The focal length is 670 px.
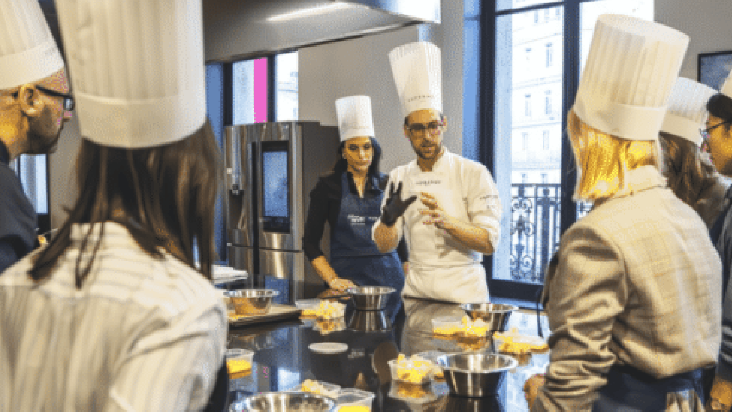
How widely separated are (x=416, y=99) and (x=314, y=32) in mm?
632

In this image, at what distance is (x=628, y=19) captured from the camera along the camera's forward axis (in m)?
1.37

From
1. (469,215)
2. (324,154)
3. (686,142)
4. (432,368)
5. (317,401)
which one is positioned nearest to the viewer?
(317,401)

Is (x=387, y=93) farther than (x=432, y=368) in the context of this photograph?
Yes

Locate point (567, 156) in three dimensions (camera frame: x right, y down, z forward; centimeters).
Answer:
(147, -36, 493)

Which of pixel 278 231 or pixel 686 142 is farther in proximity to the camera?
pixel 278 231

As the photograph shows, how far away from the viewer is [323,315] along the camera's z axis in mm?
2233

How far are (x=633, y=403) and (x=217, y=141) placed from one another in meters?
0.90

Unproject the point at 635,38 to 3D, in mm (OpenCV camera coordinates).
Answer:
(519, -322, 1311)

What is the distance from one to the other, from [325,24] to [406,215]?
85 cm

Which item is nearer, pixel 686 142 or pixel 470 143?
pixel 686 142

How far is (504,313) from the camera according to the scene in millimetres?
2024

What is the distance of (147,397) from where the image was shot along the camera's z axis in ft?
2.09

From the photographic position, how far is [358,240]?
3.08 meters

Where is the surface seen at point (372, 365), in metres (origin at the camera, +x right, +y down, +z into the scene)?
(0.02, 0.40, 1.66)

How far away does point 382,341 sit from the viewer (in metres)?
1.91

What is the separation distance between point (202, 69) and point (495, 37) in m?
4.84

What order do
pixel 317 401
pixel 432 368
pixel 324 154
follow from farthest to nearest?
pixel 324 154 > pixel 432 368 > pixel 317 401

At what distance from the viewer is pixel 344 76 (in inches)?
219

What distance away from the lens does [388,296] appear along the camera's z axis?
2652 millimetres

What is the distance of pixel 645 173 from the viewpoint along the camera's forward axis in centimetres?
127

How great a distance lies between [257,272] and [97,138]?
4.58 metres

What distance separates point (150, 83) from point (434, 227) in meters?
2.02
